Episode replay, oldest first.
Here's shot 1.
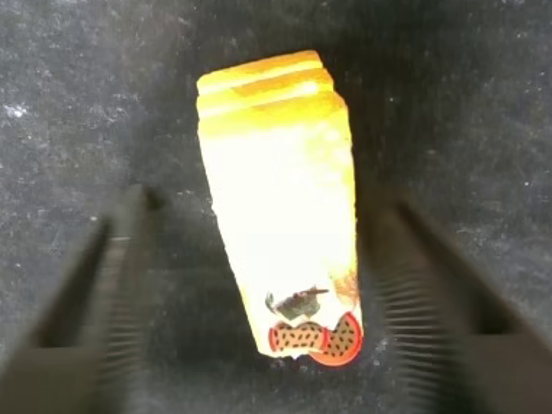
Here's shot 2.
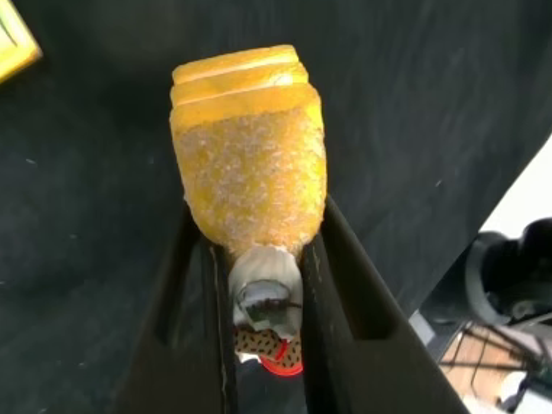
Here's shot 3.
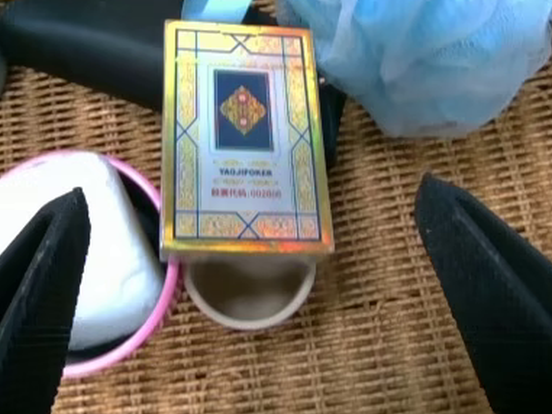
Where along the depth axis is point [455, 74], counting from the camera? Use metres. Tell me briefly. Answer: It's about 0.191 m away.
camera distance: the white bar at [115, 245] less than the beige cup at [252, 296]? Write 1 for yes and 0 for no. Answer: 1
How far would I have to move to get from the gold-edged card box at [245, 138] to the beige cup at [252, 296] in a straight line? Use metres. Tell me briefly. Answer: My estimate is 0.070 m.
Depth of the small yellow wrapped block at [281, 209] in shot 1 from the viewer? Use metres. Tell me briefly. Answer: Roughly 0.084 m from the viewpoint.
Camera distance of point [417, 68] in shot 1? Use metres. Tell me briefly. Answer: Roughly 0.110 m from the viewpoint.
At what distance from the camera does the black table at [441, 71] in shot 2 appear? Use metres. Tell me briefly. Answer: About 0.321 m from the camera.
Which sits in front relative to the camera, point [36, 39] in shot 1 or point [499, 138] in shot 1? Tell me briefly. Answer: Point [36, 39] in shot 1 is nearer.
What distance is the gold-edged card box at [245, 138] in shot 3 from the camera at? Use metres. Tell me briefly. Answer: Depth: 0.172 m.
